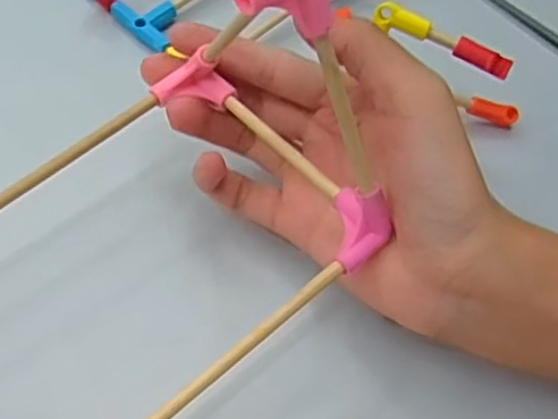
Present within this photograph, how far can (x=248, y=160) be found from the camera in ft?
0.983

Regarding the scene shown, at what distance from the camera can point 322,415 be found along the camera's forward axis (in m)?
0.260

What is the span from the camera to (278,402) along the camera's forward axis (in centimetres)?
26.2

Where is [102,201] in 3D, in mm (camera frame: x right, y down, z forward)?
(-76, -3, 299)

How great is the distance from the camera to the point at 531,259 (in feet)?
0.759

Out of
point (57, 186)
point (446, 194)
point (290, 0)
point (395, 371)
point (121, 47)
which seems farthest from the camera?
point (121, 47)

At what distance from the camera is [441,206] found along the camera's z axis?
22.8cm

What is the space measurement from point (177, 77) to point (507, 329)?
0.514 feet

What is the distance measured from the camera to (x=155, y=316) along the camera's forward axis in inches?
11.21

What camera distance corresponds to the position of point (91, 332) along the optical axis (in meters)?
0.278

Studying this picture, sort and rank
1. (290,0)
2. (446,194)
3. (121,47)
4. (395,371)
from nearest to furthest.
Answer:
(290,0)
(446,194)
(395,371)
(121,47)

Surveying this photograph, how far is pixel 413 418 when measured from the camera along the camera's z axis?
259 mm

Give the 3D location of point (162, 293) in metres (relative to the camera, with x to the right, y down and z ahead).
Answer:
(-0.049, 0.036, 0.289)

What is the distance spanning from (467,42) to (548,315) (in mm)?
129

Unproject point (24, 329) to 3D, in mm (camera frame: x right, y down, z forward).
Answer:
(-101, 48, 273)

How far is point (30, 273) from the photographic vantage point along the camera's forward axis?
284mm

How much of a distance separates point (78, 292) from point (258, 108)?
106 millimetres

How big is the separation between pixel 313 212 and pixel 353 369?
6.4cm

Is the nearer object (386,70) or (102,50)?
(386,70)

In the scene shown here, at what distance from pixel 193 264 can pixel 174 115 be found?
6.5 cm

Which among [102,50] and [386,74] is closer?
[386,74]

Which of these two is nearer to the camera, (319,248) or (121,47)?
(319,248)

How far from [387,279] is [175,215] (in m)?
0.102
